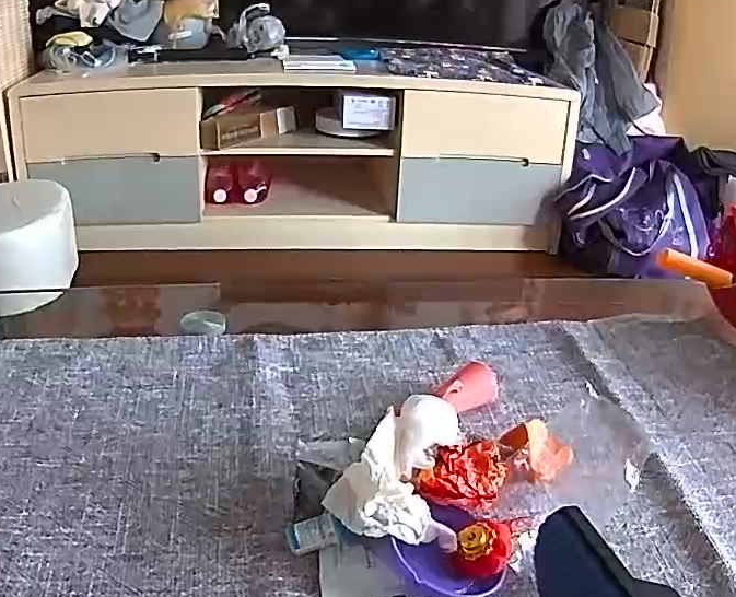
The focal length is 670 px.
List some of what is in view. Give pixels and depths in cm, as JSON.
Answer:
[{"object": "white stool", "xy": [9, 247], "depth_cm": 121.4}, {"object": "purple dish", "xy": [435, 570], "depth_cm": 37.3}, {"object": "grey table runner", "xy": [69, 477], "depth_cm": 43.0}]

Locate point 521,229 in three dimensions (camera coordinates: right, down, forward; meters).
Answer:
(0.430, -0.194, 1.849)

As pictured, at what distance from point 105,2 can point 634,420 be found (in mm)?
1696

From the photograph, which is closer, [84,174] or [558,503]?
[558,503]

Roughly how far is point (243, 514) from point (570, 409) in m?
0.290

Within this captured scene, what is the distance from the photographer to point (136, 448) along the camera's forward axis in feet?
1.524

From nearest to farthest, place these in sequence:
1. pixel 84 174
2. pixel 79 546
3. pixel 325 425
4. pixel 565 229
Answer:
pixel 79 546 → pixel 325 425 → pixel 84 174 → pixel 565 229

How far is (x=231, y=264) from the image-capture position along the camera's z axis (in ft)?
5.648

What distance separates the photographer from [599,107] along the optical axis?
6.049ft

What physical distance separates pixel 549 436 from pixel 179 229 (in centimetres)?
141.0

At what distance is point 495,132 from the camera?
1.713 metres

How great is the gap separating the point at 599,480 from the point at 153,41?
66.65 inches

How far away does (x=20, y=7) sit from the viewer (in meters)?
1.558

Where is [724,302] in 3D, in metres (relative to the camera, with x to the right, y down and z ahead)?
(0.411, 0.000, 0.696)

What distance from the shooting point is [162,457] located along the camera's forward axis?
1.509 feet

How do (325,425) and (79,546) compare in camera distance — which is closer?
(79,546)

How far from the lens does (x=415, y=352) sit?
0.614m

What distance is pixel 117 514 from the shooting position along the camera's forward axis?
40.4cm
